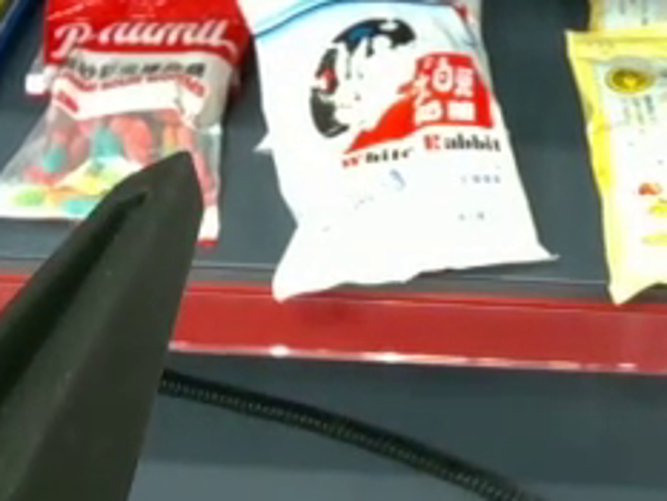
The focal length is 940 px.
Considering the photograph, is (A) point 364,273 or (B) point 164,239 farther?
(A) point 364,273

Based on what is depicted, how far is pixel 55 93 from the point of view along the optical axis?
0.52 metres

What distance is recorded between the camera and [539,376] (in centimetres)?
80.5

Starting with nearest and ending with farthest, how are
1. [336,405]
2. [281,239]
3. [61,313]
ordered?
[61,313], [281,239], [336,405]

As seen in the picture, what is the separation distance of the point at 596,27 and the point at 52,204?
0.31 meters

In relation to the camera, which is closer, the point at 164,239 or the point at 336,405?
the point at 164,239

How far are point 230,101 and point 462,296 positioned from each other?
0.606 ft

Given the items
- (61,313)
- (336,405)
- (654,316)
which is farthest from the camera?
(336,405)

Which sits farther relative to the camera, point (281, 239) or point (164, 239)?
point (281, 239)

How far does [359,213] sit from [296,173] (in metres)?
0.05

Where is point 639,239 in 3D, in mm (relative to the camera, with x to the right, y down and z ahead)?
(146, -4, 434)

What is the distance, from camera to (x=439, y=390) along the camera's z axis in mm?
816

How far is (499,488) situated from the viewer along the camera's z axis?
0.75 m

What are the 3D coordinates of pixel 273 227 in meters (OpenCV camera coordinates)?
(-0.027, -0.010, 0.486)

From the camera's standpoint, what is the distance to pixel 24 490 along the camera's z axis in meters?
0.09

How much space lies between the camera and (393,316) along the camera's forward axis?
0.45 metres

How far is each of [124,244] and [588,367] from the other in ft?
1.21

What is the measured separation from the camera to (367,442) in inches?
31.23

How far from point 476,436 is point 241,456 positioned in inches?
7.64

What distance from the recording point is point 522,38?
54.8 cm

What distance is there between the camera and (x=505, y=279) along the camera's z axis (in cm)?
44.6

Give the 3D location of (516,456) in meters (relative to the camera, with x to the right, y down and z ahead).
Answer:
(0.153, 0.171, 0.770)

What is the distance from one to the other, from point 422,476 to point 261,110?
37.2 cm
